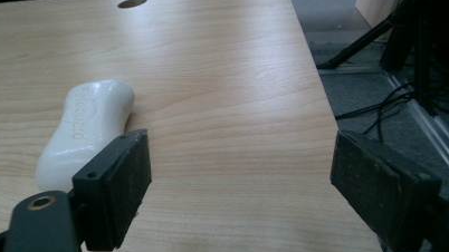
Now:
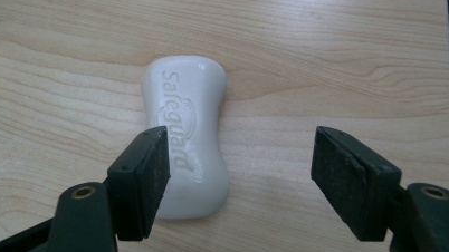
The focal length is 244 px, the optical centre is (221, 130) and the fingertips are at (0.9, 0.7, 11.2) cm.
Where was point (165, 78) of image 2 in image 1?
[78, 92]
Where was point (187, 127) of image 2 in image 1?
[89, 114]
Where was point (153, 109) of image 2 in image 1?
[65, 111]
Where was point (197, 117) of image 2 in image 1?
[98, 108]
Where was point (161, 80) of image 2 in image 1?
[75, 93]
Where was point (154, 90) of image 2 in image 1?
[68, 100]
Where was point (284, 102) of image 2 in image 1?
[186, 105]
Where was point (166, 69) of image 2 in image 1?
[81, 87]
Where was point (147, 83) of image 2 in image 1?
[65, 98]
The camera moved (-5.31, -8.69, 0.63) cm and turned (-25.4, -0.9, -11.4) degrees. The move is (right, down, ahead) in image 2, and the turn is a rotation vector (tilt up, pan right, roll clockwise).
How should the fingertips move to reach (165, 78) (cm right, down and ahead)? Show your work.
In image 1: (78, 92)
Lens distortion: small
Without the rotation = (78, 92) rotated by (25.4, 0.9, 11.4) degrees = (76, -71)
Shift in y = -71 - 78 = -149 px
Pixels from centre = -71 - 130 = -201 px
Depth = (focal length * move down - pixels from centre * move ahead) / shift = (244 * (-8.69) - (-201) * 0.63) / (-149) = (-2120.36 - (-126.63)) / (-149) = -1993.73 / (-149) = 13.4 cm
Right of the camera = (x - centre x) * depth / focal length = (165 - 221) * 13.4 / 244 = -3.1 cm
Down from the camera = (y - centre y) * depth / focal length = (78 - 130) * 13.4 / 244 = -2.9 cm
From the fingertips = (right, down, depth) - fingertips = (-3.1, -2.9, 13.4) - (0.9, 0.7, 11.2) = (-4.0, -3.6, 2.2) cm
Between the fingers? no
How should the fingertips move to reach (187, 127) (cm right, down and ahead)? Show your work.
In image 1: (89, 114)
Lens distortion: small
Without the rotation = (89, 114) rotated by (25.4, 0.9, 11.4) degrees = (91, -37)
Shift in y = -37 - 127 = -164 px
Pixels from centre = -37 - 130 = -167 px
Depth = (focal length * move down - pixels from centre * move ahead) / shift = (244 * (-8.69) - (-167) * 0.63) / (-164) = (-2120.36 - (-105.21)) / (-164) = -2015.15 / (-164) = 12.3 cm
Right of the camera = (x - centre x) * depth / focal length = (187 - 221) * 12.3 / 244 = -1.7 cm
Down from the camera = (y - centre y) * depth / focal length = (127 - 130) * 12.3 / 244 = -0.2 cm
From the fingertips = (right, down, depth) - fingertips = (-1.7, -0.2, 12.3) - (0.9, 0.7, 11.2) = (-2.6, -0.9, 1.1) cm
Between the fingers? maybe
